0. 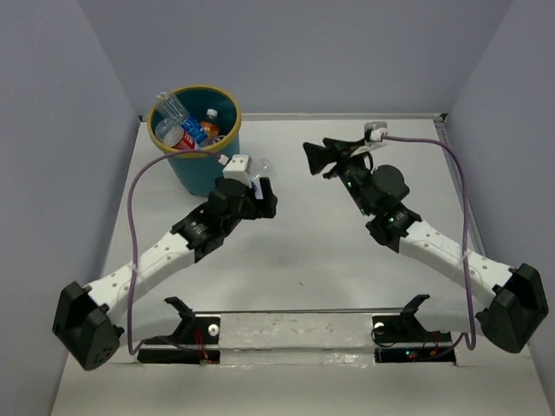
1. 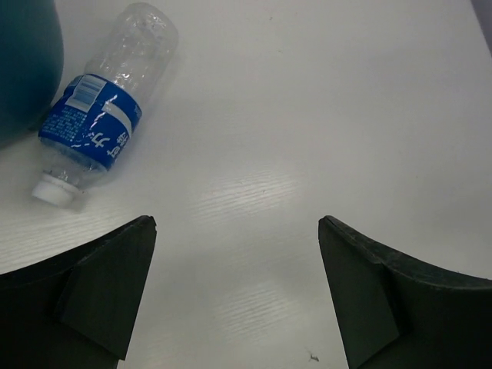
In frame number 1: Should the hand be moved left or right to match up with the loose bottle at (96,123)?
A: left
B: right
A: left
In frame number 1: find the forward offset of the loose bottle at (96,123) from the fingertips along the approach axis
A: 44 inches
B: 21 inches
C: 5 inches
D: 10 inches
C: 5 inches
